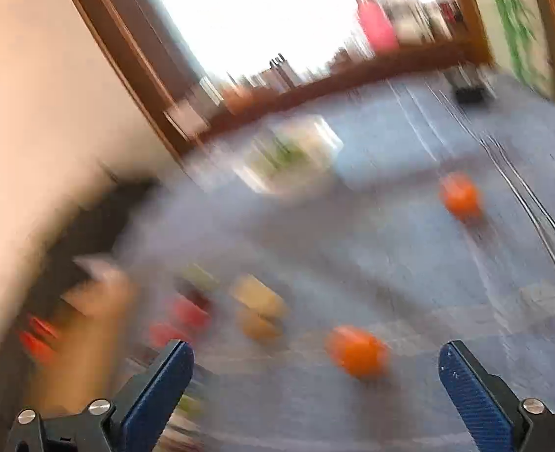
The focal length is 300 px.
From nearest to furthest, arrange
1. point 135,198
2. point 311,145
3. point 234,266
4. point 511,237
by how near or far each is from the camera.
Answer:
point 511,237 < point 234,266 < point 311,145 < point 135,198

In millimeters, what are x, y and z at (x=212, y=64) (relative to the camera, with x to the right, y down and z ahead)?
(-326, -770, 1278)

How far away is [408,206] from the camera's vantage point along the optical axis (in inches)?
12.00

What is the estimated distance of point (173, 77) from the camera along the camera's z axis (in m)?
1.293

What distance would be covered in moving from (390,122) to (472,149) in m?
0.198

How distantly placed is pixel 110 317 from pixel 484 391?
1.804ft

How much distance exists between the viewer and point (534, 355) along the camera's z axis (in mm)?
128

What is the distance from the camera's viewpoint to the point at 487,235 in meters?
0.219

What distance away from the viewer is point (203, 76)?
137.2 cm

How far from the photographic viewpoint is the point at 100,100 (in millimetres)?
1474

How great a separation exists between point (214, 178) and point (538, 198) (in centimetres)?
64.1

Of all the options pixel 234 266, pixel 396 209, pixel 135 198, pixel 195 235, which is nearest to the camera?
pixel 396 209

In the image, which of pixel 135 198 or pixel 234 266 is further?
pixel 135 198

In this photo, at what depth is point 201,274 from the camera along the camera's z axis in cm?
38.8

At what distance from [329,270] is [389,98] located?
0.449m

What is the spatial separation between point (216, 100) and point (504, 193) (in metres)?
1.151

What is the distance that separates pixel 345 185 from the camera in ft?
1.292

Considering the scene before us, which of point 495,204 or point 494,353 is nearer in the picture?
point 494,353

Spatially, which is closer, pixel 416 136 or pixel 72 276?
pixel 416 136

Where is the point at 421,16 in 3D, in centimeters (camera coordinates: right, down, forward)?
(34.0, -55.3, 57.6)

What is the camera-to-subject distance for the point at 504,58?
617 millimetres

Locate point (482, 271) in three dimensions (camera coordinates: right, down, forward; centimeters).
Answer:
(16.1, 3.3, 19.8)

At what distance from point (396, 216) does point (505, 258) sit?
129 millimetres
